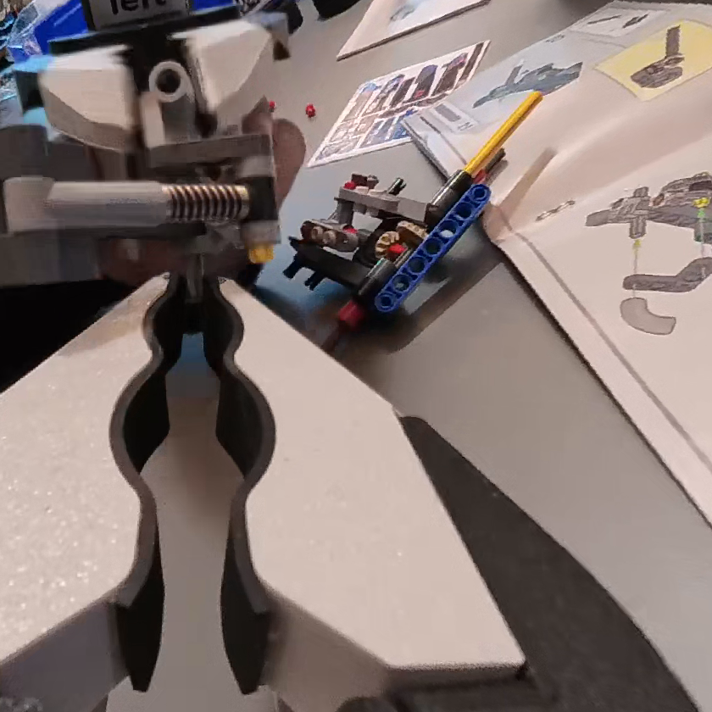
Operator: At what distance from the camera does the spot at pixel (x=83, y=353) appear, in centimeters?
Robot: 9.9 cm.
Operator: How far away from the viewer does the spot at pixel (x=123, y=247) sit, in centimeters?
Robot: 19.1 cm.
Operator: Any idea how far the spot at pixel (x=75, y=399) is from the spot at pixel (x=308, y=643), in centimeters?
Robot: 4.6 cm.
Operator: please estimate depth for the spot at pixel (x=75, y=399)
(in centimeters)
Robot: 9.0 cm.
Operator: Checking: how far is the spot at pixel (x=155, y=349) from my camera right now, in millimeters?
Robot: 103 mm.
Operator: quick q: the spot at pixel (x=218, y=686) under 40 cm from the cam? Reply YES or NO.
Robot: YES.
